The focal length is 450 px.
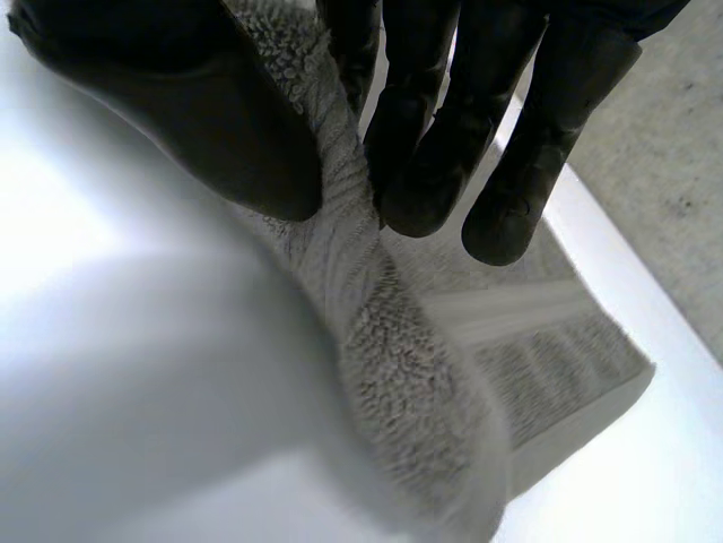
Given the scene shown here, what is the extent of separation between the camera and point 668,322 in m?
0.523

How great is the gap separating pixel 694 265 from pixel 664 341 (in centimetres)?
11.0

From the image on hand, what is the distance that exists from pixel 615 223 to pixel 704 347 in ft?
0.585

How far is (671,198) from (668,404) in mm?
263

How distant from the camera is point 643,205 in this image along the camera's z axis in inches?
21.80

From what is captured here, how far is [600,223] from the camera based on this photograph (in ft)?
1.852

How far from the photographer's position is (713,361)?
51.2 centimetres

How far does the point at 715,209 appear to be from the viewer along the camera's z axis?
50.3 centimetres

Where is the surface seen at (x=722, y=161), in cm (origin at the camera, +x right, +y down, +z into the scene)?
(41.1, -12.0, 49.7)

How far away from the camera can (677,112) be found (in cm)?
52.2

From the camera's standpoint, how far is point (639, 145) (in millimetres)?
552

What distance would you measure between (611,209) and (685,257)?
0.331 ft

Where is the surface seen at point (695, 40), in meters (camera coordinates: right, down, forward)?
(0.388, -0.261, 0.507)

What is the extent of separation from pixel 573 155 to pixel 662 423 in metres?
0.371

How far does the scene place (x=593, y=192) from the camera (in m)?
0.594

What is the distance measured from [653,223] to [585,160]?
0.119 meters

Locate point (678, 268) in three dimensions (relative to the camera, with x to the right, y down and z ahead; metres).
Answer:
(0.387, 0.001, 0.531)

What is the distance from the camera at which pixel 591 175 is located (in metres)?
0.594
